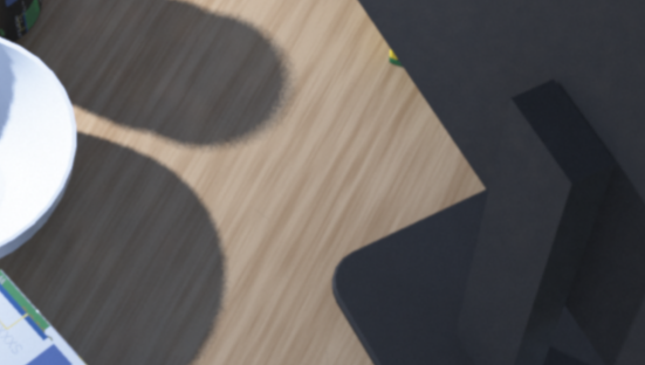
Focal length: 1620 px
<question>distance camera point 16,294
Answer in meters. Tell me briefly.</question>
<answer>Approximately 0.963 metres.</answer>
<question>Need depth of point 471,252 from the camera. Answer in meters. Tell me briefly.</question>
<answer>1.055 metres, roughly.</answer>
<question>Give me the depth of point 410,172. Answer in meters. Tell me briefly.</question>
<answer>Close to 1.096 metres.</answer>
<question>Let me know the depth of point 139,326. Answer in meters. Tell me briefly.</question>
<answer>1.031 metres.</answer>
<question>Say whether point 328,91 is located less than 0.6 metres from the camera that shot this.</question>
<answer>nope</answer>
